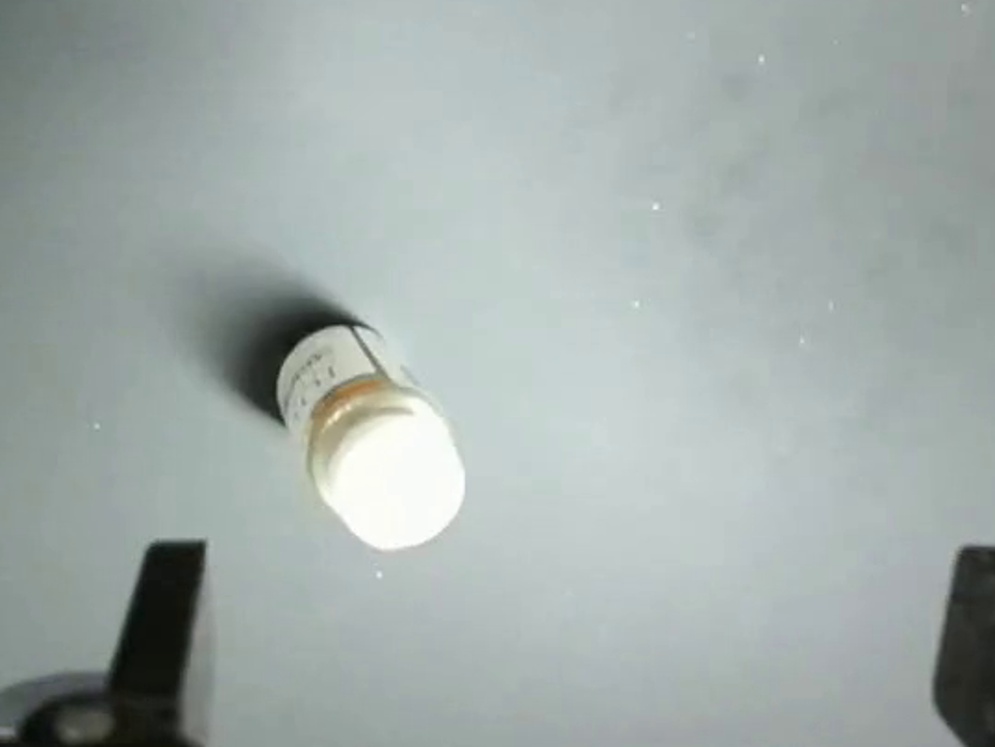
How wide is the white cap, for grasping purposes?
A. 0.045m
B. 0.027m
A
